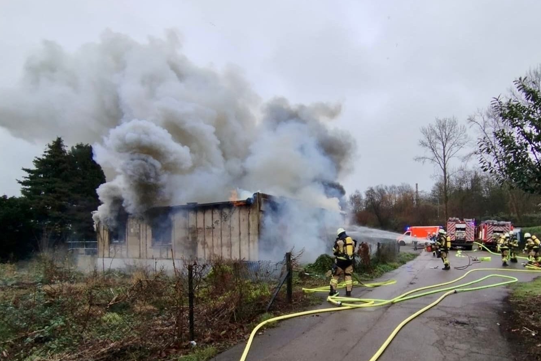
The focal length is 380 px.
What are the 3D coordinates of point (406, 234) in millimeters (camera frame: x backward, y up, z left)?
(-35428, -4978, -12594)

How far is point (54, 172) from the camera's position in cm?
3012

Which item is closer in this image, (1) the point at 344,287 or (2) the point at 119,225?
(1) the point at 344,287

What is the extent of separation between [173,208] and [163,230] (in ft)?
3.71

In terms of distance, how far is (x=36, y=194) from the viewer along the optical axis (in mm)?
29041

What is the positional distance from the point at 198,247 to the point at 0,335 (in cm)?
1095

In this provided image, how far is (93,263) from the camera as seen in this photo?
1881 cm

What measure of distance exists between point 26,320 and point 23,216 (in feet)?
70.1

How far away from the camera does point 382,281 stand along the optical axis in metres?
11.2

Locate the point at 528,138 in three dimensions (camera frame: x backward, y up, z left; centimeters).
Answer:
(-659, 73, -446)

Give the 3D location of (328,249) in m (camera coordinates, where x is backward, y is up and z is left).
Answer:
(-17.28, -3.10, -2.61)

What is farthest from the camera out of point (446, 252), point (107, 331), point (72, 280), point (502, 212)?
point (502, 212)

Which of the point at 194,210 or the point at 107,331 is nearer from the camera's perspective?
the point at 107,331

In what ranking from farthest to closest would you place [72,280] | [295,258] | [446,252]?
[446,252] > [72,280] > [295,258]

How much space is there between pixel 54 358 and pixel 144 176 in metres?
14.0

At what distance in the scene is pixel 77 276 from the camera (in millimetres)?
11670

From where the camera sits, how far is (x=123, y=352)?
4918mm

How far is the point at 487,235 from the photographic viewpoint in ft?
87.0

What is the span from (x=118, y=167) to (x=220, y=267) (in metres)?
12.7

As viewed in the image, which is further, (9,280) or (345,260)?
(9,280)

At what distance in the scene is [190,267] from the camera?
564 cm

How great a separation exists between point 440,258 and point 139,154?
16.0 metres

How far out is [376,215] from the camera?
4459cm
